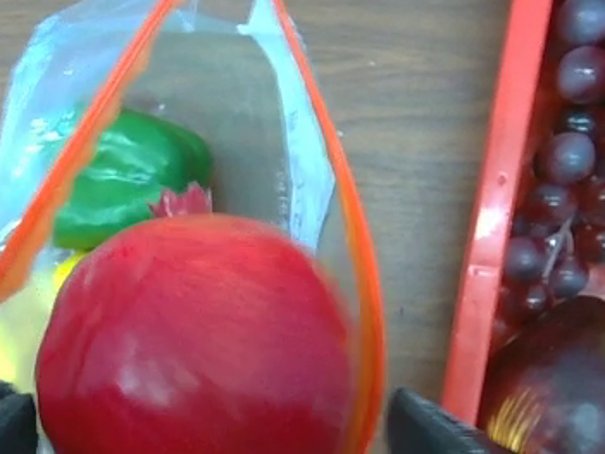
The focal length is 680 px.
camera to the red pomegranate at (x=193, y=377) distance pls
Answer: 12.9 centimetres
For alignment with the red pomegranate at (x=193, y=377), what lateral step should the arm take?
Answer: 0.3 centimetres to the left
